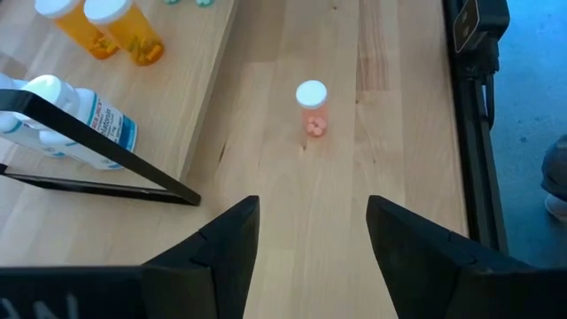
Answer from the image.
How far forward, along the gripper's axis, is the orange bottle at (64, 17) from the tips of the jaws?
About 21.4 cm

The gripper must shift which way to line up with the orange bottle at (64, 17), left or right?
Left

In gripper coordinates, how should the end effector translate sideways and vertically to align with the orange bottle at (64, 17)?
Left 22.9 cm, up 9.4 cm

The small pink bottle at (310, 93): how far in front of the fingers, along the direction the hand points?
About 15.5 cm

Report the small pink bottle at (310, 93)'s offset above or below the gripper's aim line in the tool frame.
Up 2.7 cm

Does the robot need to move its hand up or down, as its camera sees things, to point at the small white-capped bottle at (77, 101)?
Up

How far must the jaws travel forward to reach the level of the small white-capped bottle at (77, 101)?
About 12.1 cm

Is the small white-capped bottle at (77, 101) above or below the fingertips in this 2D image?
Above

